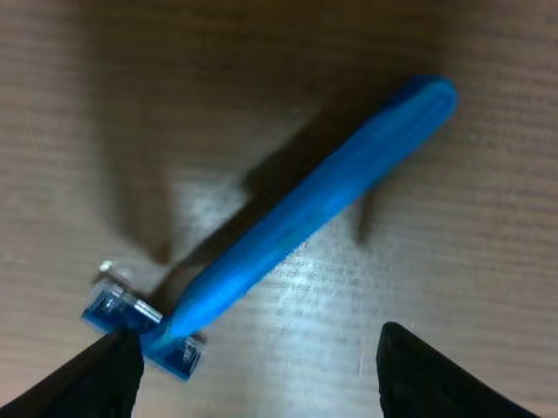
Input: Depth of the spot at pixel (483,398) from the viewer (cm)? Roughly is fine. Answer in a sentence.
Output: Seen from the camera, the spot at pixel (483,398) lies at a depth of 6 cm.
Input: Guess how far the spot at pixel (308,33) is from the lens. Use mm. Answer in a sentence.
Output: The estimated depth of the spot at pixel (308,33) from the camera is 85 mm.
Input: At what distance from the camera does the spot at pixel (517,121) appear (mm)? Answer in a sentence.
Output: Seen from the camera, the spot at pixel (517,121) lies at a depth of 96 mm.
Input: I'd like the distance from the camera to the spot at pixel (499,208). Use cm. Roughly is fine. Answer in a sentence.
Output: The spot at pixel (499,208) lies at roughly 11 cm from the camera.
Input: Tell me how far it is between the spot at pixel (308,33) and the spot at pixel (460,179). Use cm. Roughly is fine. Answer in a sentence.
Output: The distance separating the spot at pixel (308,33) and the spot at pixel (460,179) is roughly 6 cm.
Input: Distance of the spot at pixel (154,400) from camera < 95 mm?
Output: No
